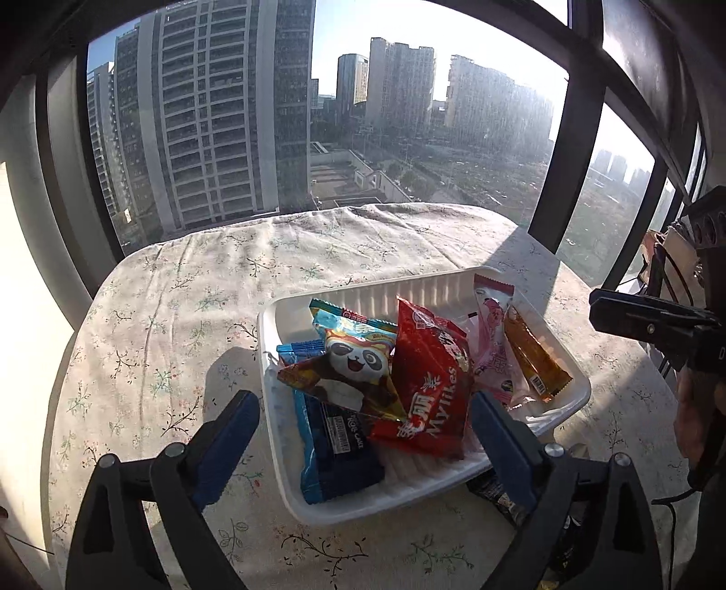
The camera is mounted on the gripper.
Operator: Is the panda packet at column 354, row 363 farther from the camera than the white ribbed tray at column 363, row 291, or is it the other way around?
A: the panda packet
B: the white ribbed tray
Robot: B
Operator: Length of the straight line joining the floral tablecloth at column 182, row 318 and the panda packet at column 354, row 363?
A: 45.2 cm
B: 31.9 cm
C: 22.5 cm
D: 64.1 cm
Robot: C
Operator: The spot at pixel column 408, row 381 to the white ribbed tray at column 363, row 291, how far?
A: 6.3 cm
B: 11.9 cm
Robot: B
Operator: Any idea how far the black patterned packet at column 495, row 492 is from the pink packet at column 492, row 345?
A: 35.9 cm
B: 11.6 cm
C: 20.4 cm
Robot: B
